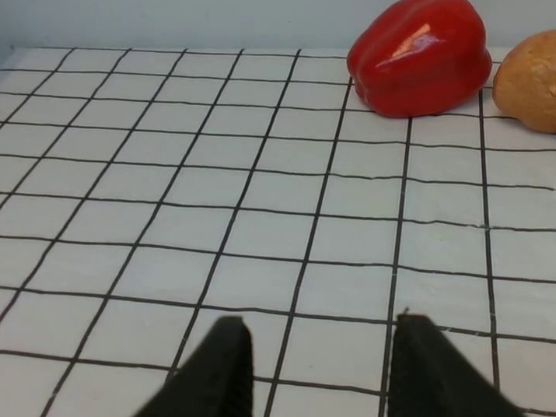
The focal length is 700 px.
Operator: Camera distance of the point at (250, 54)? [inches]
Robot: Approximately 21.6 in.
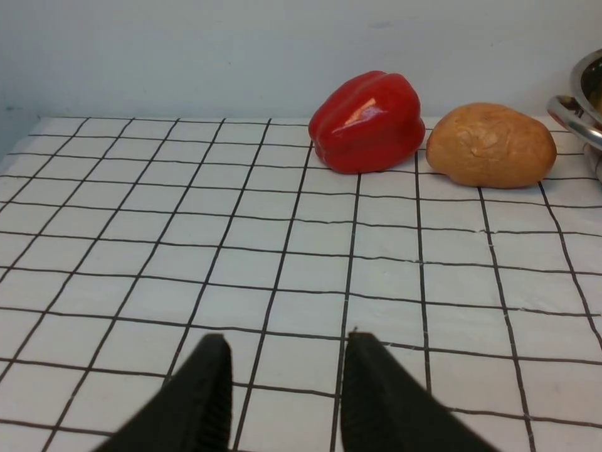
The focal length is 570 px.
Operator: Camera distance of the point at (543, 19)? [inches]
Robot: Approximately 19.5 in.
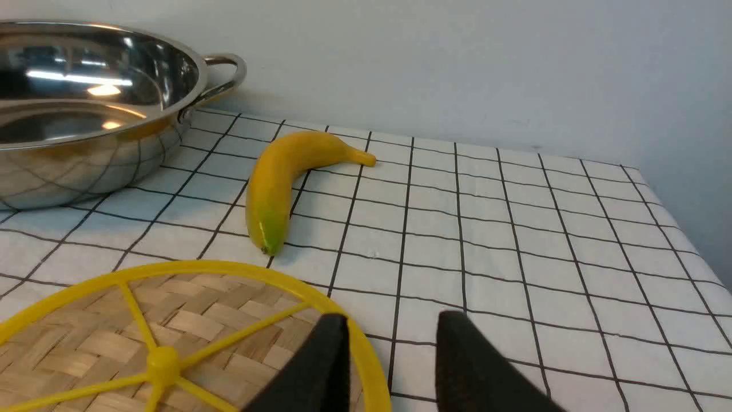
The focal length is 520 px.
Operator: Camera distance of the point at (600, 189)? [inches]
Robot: Approximately 21.7 in.
